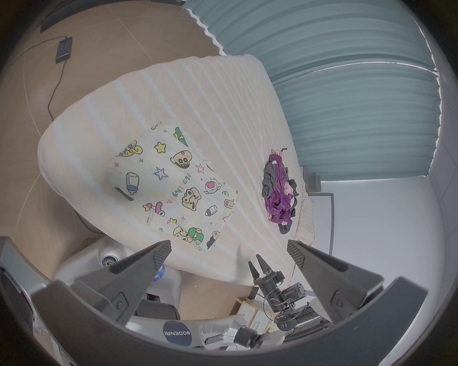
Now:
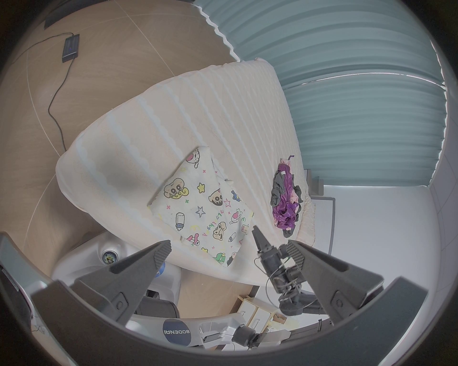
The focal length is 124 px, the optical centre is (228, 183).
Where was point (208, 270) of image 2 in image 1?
[186, 265]
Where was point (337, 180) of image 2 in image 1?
[334, 175]
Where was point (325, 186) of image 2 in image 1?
[322, 183]
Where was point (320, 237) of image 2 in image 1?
[320, 235]
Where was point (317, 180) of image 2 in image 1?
[314, 176]
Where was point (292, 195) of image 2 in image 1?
[286, 188]
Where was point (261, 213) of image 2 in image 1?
[250, 204]
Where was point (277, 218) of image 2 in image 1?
[270, 211]
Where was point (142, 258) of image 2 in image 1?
on the gripper
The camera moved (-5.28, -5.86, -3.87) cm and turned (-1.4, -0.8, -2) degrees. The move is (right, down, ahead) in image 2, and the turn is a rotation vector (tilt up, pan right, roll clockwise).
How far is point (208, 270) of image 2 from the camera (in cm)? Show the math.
In image 1: (186, 265)
Lens distortion: too large to triangulate
Depth by eye ≈ 32.4 cm
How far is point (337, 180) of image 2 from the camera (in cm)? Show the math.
In image 1: (334, 175)
Lens distortion: too large to triangulate
Depth by eye ≈ 169.5 cm
